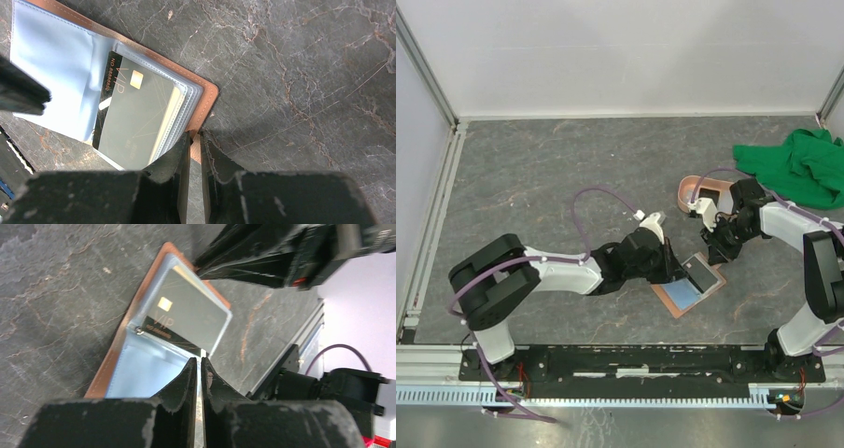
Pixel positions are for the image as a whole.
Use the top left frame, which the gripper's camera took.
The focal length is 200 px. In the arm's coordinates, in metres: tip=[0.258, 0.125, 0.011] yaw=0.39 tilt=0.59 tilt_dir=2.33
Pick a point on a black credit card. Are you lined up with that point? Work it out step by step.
Black credit card: pixel (135, 116)
Where the gripper would land: (195, 133)
Offset right in the picture ≈ -0.041 m
Offset up in the picture ≈ 0.014 m
Picture right, in the arm's axes = (cos(yaw), sin(yaw)) = (cos(0.39), sin(0.39)) = (0.925, 0.380)
Picture up, in the arm's axes = (-sin(yaw), cos(yaw)) = (-0.380, 0.925)
Move = offset right × picture right + offset up × picture up = -0.041 × (0.925, 0.380) + 0.014 × (-0.380, 0.925) = (-0.043, -0.003) m
Goal = tip + move = (0.258, 0.125) + (-0.043, -0.003) = (0.215, 0.122) m
Distance to move = √((-0.043)² + (-0.003)²) = 0.043 m
Lined up (within 0.02 m)? 0.043 ≥ 0.02, so no
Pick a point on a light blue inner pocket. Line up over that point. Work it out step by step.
Light blue inner pocket: pixel (56, 70)
Where the gripper would land: (195, 133)
Offset right in the picture ≈ -0.104 m
Offset up in the picture ≈ 0.046 m
Picture right, in the arm's axes = (cos(yaw), sin(yaw)) = (cos(0.39), sin(0.39)) = (0.925, 0.380)
Picture up, in the arm's axes = (-sin(yaw), cos(yaw)) = (-0.380, 0.925)
Move = offset right × picture right + offset up × picture up = -0.104 × (0.925, 0.380) + 0.046 × (-0.380, 0.925) = (-0.114, 0.003) m
Goal = tip + move = (0.258, 0.125) + (-0.114, 0.003) = (0.144, 0.128) m
Distance to move = √((-0.114)² + 0.003²) = 0.114 m
Lined up before the move (within 0.02 m)? 0.114 ≥ 0.02, so no
